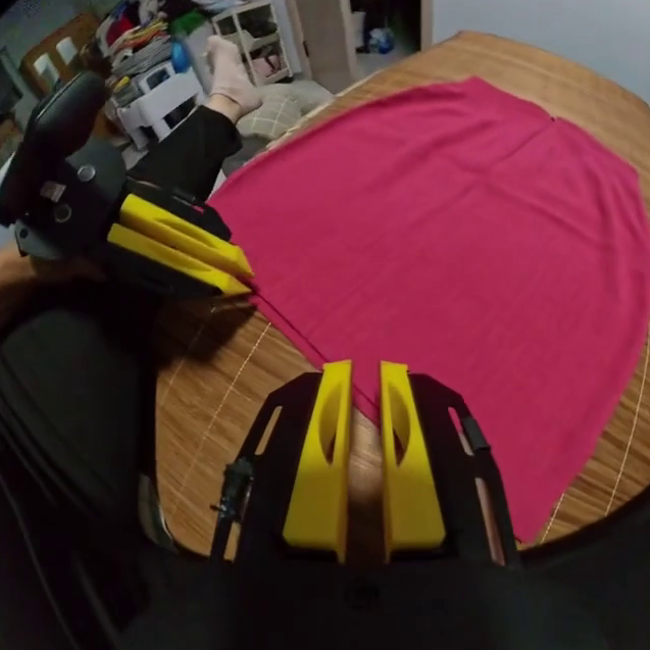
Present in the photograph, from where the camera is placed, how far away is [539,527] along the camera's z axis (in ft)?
0.636

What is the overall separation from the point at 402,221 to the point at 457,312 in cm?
14.6

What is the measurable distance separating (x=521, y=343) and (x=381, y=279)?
0.181 meters

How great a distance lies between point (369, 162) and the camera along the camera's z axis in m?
0.427

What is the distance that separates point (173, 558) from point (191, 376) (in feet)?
0.737

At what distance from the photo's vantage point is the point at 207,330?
1.219ft

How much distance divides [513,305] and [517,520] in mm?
246

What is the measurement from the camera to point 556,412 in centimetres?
23.4

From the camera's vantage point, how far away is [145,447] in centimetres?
33.7

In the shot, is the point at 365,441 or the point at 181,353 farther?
the point at 181,353

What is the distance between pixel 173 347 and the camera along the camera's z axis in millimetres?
377

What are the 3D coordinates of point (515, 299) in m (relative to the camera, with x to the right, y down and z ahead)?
(0.224, -0.039, 0.293)

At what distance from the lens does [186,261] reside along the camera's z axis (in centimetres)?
25.9

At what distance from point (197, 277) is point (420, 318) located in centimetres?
23.8

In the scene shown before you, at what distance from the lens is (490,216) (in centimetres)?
34.7

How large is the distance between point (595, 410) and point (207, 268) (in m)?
0.454

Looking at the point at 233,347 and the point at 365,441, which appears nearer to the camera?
the point at 365,441

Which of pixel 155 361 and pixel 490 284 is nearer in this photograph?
pixel 490 284

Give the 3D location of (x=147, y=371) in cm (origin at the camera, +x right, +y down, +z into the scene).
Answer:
(-26.4, 5.8, 37.6)

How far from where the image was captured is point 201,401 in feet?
1.108

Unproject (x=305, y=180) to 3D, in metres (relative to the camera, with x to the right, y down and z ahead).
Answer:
(-0.035, -0.233, 0.436)
